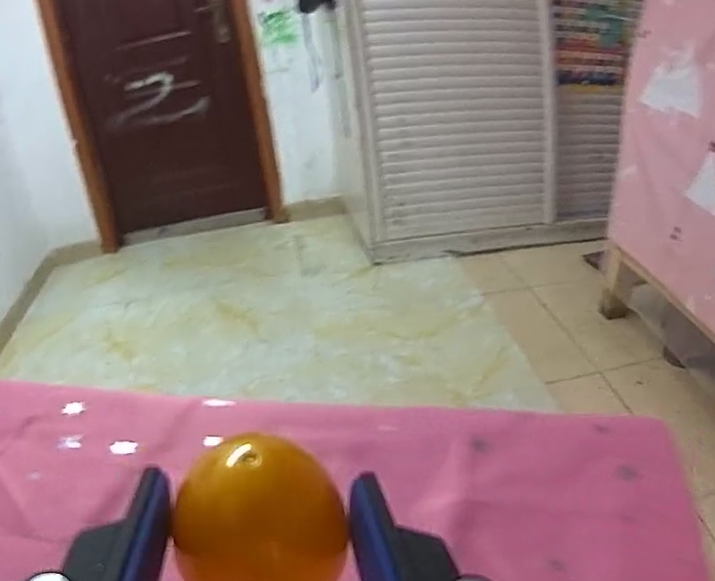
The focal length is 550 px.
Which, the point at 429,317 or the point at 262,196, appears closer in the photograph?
the point at 429,317

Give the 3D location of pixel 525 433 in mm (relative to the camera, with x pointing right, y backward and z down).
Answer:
(87, -264, 69)

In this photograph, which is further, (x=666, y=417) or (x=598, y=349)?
(x=598, y=349)

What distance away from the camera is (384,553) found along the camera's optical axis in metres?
0.085

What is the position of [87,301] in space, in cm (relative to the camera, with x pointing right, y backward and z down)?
(-110.5, -207.7, 2.7)

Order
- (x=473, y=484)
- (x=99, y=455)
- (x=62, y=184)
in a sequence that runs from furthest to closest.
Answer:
1. (x=62, y=184)
2. (x=99, y=455)
3. (x=473, y=484)

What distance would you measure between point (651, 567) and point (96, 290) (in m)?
2.328

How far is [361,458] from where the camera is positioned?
0.256 meters

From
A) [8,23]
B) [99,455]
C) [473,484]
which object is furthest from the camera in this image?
[8,23]

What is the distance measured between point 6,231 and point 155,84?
93.4 centimetres

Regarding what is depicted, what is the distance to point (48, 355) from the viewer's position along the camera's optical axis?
1.748m

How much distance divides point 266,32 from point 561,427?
7.694 feet

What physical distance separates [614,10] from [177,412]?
90.67 inches

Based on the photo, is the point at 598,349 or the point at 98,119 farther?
the point at 98,119

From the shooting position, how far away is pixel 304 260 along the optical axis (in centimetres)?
221.4

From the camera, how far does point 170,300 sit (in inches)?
79.57

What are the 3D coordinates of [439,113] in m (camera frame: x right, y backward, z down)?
(0.308, -1.903, -0.634)

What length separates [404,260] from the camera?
214.6 cm

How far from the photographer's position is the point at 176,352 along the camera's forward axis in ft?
5.595

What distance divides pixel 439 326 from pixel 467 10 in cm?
110.9

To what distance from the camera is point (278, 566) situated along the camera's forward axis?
3.81 inches

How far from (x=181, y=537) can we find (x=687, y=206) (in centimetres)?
150.1

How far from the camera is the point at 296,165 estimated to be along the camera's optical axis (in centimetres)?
253.8
